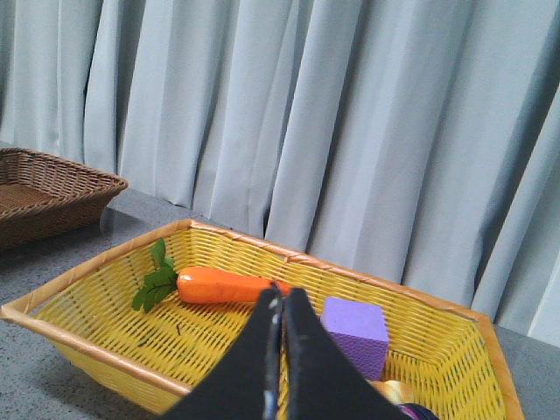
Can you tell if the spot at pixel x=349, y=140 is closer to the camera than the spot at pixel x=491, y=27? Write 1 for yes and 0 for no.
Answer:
0
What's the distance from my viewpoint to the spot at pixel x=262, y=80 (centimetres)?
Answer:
Maybe 68.2 centimetres.
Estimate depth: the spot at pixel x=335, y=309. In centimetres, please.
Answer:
Looks like 43.3 centimetres.
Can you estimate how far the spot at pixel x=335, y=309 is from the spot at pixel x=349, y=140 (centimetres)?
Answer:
roughly 33.0 centimetres
